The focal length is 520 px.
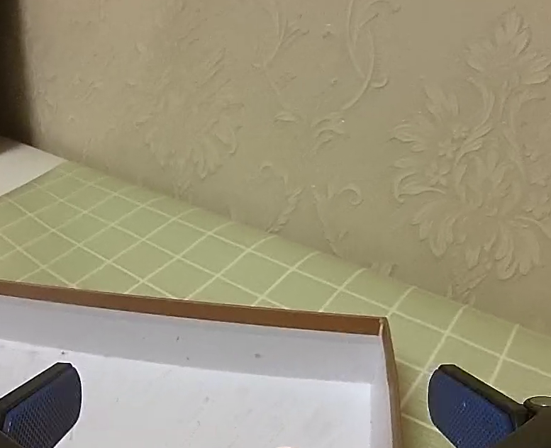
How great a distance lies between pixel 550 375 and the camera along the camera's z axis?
0.27 m

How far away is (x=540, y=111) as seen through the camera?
277mm

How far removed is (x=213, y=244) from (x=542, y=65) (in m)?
0.25

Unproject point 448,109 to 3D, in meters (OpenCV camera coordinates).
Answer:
(0.107, -0.071, 0.312)

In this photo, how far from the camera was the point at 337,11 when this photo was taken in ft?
1.08

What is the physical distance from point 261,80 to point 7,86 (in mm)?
406

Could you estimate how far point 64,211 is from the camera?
0.43 metres

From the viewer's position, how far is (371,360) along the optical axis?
253mm

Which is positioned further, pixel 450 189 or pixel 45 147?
pixel 45 147

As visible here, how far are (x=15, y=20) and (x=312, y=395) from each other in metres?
0.54

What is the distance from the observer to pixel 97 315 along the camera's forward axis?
0.27 m

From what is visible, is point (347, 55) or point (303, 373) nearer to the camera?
point (303, 373)

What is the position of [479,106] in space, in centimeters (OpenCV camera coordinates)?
(12.3, -7.1, 29.9)

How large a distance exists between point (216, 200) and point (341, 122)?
14.7cm

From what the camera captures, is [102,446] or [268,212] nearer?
[102,446]

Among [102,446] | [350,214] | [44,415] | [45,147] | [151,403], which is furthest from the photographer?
[45,147]

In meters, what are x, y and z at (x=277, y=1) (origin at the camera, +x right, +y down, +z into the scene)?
(0.003, -0.155, 0.350)

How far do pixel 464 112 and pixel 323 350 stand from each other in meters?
0.17

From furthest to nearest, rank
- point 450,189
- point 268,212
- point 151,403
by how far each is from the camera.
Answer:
point 268,212 → point 450,189 → point 151,403

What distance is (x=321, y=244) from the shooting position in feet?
1.33

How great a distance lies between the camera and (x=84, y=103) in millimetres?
522

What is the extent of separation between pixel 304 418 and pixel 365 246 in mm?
165

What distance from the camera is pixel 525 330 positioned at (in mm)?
305
